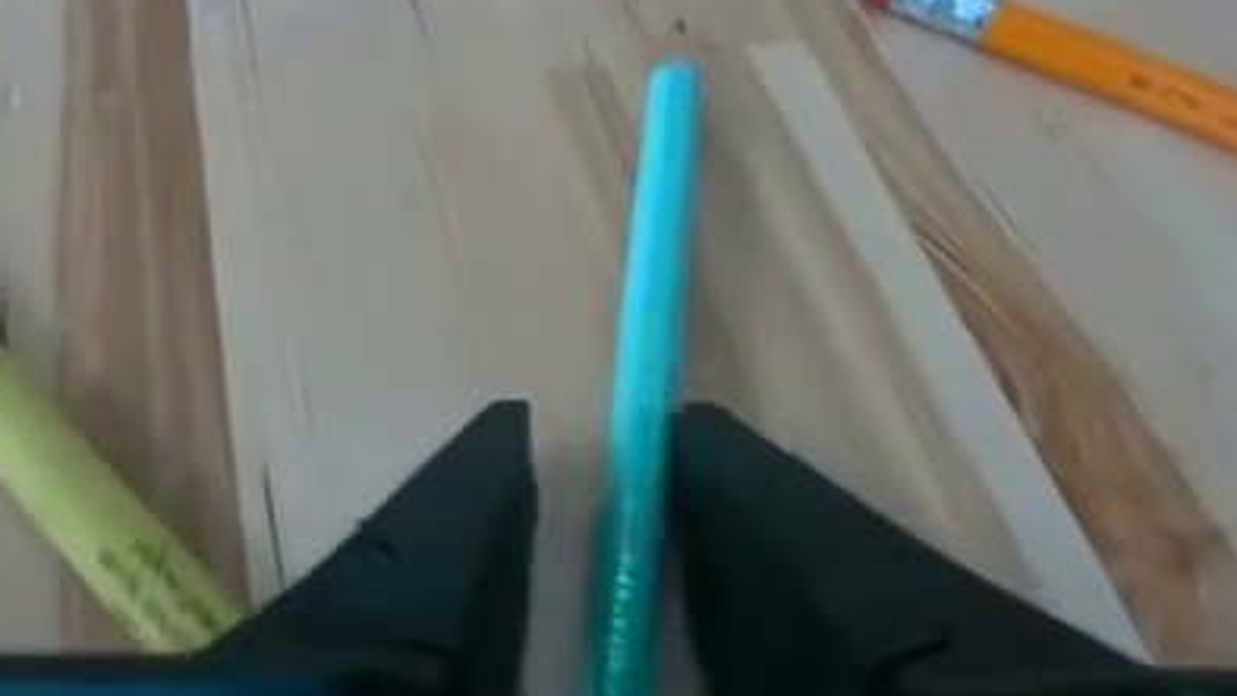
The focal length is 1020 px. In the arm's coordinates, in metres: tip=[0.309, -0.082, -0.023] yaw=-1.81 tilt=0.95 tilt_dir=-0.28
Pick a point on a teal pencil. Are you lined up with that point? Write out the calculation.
Teal pencil: pixel (643, 307)
Spot straight below the gripper: (613, 461)
Gap right in the picture ≈ 0.004 m
Gap up in the picture ≈ 0.016 m
Picture right, in the arm's axes = (cos(yaw), sin(yaw)) = (cos(-1.81), sin(-1.81)) = (-0.237, -0.972)
Picture up, in the arm's axes = (-sin(yaw), cos(yaw)) = (0.972, -0.237)
Move = gap right * picture right + gap up * picture up = 0.004 * (-0.237, -0.972) + 0.016 * (0.972, -0.237) = (0.015, -0.008) m
Goal = tip + move = (0.309, -0.082) + (0.015, -0.008) = (0.324, -0.090) m
Distance to move = sqrt(0.015^2 + (-0.008)^2) = 0.017 m
Lined up (within 0.02 m)? 0.017 < 0.02, so yes
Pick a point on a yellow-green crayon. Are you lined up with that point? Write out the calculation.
Yellow-green crayon: pixel (4, 407)
Spot straight below the gripper: (613, 461)
Gap right in the picture ≈ -0.062 m
Gap up in the picture ≈ 0.002 m
Picture right, in the arm's axes = (cos(yaw), sin(yaw)) = (cos(-1.81), sin(-1.81)) = (-0.237, -0.972)
Picture up, in the arm's axes = (-sin(yaw), cos(yaw)) = (0.972, -0.237)
Move = gap right * picture right + gap up * picture up = -0.062 * (-0.237, -0.972) + 0.002 * (0.972, -0.237) = (0.017, 0.060) m
Goal = tip + move = (0.309, -0.082) + (0.017, 0.060) = (0.326, -0.022) m
Distance to move = sqrt(0.017^2 + 0.060^2) = 0.062 m
Lined up (within 0.02 m)? 0.062 >= 0.02, so no
